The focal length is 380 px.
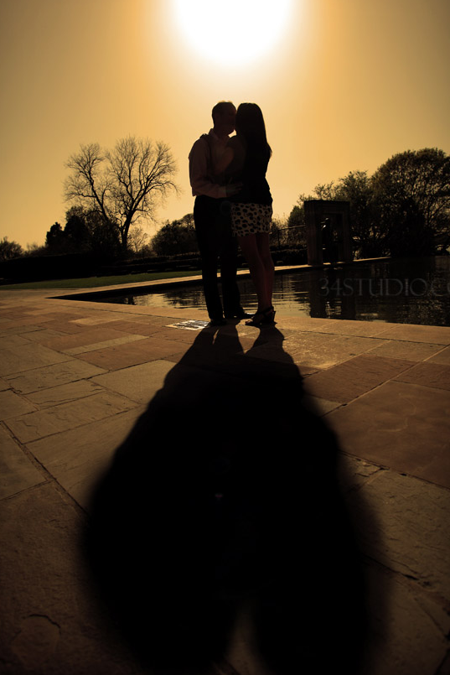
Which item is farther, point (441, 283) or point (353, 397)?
point (441, 283)

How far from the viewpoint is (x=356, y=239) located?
3247cm

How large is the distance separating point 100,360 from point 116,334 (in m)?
0.92

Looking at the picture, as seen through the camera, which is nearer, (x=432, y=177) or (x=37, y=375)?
(x=37, y=375)

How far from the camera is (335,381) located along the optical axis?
6.06 feet

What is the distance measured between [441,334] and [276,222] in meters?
43.2

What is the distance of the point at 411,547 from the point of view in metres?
0.85

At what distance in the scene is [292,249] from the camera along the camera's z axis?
1976cm

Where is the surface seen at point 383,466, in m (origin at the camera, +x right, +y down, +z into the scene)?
(0.45, 0.36, 1.13)

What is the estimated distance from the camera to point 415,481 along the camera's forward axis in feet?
3.47

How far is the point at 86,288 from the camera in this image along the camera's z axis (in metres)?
11.2

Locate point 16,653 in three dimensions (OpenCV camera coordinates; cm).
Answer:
(-36, 53, 69)

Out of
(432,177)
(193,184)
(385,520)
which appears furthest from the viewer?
(432,177)

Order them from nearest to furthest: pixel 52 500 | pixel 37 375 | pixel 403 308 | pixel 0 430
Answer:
1. pixel 52 500
2. pixel 0 430
3. pixel 37 375
4. pixel 403 308

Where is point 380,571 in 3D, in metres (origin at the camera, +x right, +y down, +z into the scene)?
(0.31, 0.45, 0.79)

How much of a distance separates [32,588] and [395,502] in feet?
2.76

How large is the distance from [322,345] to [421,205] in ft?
113

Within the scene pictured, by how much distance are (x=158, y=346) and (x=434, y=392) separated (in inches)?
73.9

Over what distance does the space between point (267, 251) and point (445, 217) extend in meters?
33.8

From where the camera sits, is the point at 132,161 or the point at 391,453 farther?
the point at 132,161

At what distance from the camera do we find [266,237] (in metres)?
3.48

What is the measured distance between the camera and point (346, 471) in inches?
44.0

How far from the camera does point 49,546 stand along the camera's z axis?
935 millimetres
